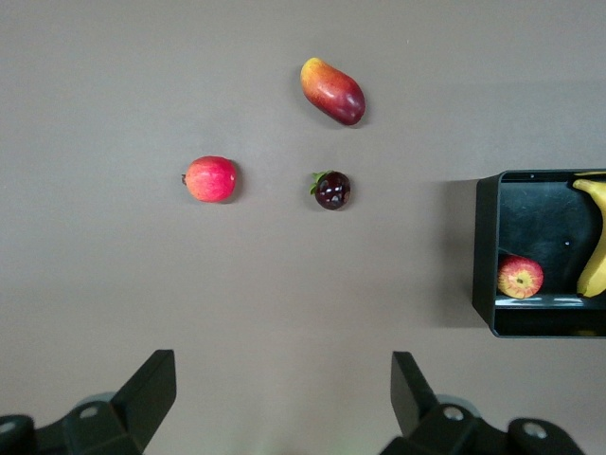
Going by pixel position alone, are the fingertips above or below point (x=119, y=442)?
above
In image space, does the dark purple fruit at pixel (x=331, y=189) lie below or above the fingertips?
above
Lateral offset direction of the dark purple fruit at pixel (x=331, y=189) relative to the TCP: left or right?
right
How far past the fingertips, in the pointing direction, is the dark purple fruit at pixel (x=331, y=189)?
about 0.417 m
